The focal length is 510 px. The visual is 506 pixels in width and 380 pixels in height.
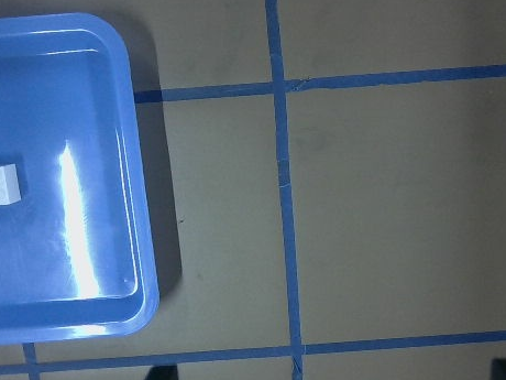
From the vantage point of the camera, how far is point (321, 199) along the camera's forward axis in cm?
44.7

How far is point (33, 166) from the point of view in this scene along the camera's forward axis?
0.457 meters

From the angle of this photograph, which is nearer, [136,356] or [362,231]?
[362,231]

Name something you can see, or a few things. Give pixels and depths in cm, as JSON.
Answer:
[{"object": "tray", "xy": [141, 203], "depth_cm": 42.6}]

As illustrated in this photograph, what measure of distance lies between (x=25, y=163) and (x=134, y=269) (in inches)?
5.12

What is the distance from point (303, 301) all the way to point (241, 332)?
0.065m

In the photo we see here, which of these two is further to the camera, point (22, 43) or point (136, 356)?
point (136, 356)

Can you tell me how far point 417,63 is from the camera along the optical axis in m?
0.419

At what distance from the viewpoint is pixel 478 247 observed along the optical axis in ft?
1.462

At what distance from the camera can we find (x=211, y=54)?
429 millimetres

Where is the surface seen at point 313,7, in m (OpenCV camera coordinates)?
(0.050, -0.150, 0.416)

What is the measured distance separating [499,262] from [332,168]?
0.577 feet

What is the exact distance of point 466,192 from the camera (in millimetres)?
437

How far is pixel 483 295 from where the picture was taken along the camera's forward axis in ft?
1.489

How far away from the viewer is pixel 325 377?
479 mm

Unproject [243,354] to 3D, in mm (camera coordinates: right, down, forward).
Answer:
(-8, 153, 479)

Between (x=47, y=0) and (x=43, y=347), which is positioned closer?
(x=47, y=0)

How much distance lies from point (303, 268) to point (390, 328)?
100 mm
